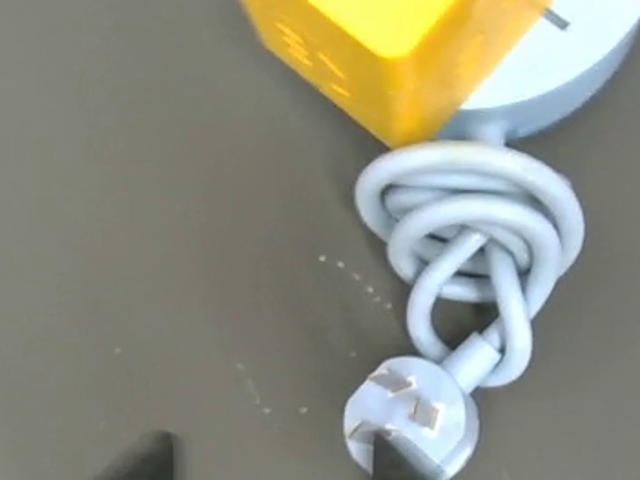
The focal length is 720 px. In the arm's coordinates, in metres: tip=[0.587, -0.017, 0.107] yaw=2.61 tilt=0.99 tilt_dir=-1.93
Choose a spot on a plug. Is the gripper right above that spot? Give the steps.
Plug: at (409, 400)
Spot straight below the gripper: (336, 434)
Gap right in the image ≈ 0.025 m
Gap up in the image ≈ 0.011 m
Image right, in the arm's axes = (cos(yaw), sin(yaw)) = (cos(2.61), sin(2.61)) = (-0.862, 0.507)
Image up, in the arm's axes = (-sin(yaw), cos(yaw)) = (-0.507, -0.862)
Move = gap right · image right + gap up · image up = 0.025 · (-0.862, 0.507) + 0.011 · (-0.507, -0.862) = (-0.027, 0.003) m
New position = tip + move = (0.587, -0.017) + (-0.027, 0.003) = (0.560, -0.014) m
Distance to move = √((-0.027)² + 0.003²) = 0.027 m
Lined up (within 0.02 m)? 0.027 ≥ 0.02, so no
